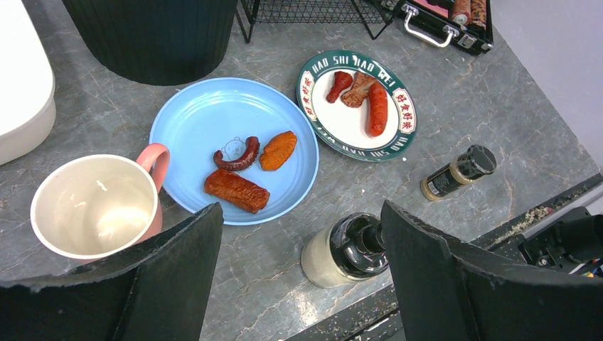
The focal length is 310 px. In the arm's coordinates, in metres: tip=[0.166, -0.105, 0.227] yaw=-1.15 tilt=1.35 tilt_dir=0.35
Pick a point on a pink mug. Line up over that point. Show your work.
Pink mug: at (95, 206)
Spot straight below the gripper: (245, 273)
Gap right in the image ≈ -0.146 m
Gap up in the image ≈ 0.047 m
Image right, in the arm's axes = (cos(yaw), sin(yaw)) = (cos(-1.15), sin(-1.15)) = (0.408, -0.913)
Image up, in the arm's axes = (-sin(yaw), cos(yaw)) = (0.913, 0.408)
Move = gap right × image right + gap up × image up = -0.146 × (0.408, -0.913) + 0.047 × (0.913, 0.408) = (-0.017, 0.152) m
Goal = tip + move = (0.166, -0.105) + (-0.017, 0.152) = (0.149, 0.047) m
Length of the move = √((-0.017)² + 0.152²) = 0.153 m
Lined up before moving (within 0.02 m)? 0.153 ≥ 0.02, so no
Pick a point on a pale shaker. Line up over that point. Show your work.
Pale shaker: at (342, 252)
Spot straight below the gripper: (245, 273)
Gap right in the image ≈ 0.072 m
Gap up in the image ≈ 0.007 m
Image right, in the arm's axes = (cos(yaw), sin(yaw)) = (cos(-1.15), sin(-1.15)) = (0.408, -0.913)
Image up, in the arm's axes = (-sin(yaw), cos(yaw)) = (0.913, 0.408)
Move = gap right × image right + gap up × image up = 0.072 × (0.408, -0.913) + 0.007 × (0.913, 0.408) = (0.036, -0.063) m
Goal = tip + move = (0.166, -0.105) + (0.036, -0.063) = (0.202, -0.168) m
Length of the move = √(0.036² + (-0.063)²) = 0.073 m
Lined up before moving (within 0.02 m)? 0.073 ≥ 0.02, so no
